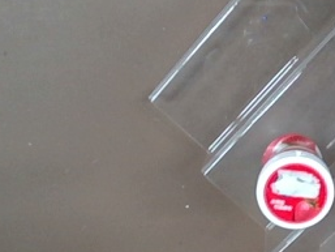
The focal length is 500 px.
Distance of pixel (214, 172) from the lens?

0.526m

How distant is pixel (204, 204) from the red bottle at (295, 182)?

0.210m

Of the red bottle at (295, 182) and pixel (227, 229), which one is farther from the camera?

pixel (227, 229)

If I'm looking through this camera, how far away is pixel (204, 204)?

0.536m

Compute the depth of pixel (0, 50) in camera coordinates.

0.551m

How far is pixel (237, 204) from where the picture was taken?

0.528m

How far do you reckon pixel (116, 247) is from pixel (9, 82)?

0.201m

